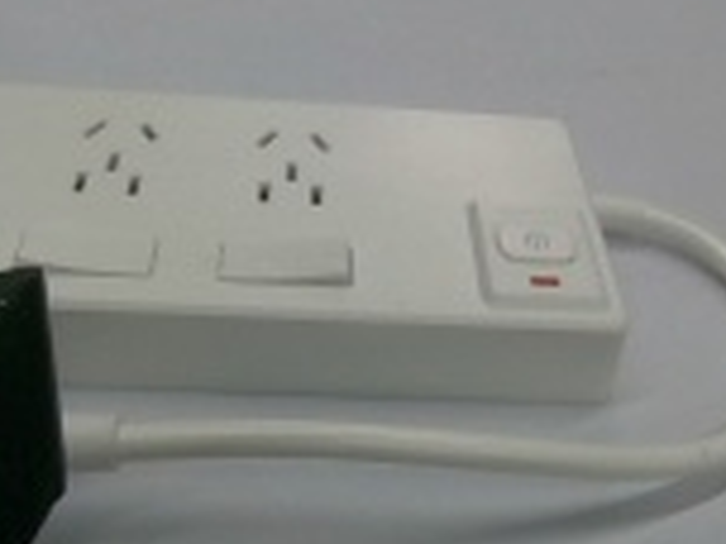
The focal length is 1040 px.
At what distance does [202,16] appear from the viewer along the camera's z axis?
14.68 inches

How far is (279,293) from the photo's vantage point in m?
0.23

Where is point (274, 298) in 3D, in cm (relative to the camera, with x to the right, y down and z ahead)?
(-1.9, 0.6, 22.5)

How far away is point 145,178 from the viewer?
9.99 inches

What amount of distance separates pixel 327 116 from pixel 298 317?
78mm

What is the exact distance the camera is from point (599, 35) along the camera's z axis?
1.266 feet

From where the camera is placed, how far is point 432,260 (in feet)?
0.79

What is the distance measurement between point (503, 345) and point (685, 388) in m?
0.05

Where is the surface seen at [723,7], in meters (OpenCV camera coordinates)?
(0.147, -0.108, 0.415)

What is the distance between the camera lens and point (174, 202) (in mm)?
247

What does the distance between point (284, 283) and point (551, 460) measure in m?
0.07

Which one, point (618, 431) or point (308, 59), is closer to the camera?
point (618, 431)

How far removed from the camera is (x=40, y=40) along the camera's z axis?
0.35m

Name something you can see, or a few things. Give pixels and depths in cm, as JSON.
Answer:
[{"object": "strip", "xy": [121, 236], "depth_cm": 23.5}]

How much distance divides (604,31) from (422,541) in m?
0.25

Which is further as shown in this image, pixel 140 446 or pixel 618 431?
pixel 618 431

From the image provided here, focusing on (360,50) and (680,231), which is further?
(360,50)

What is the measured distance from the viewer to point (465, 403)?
240 mm
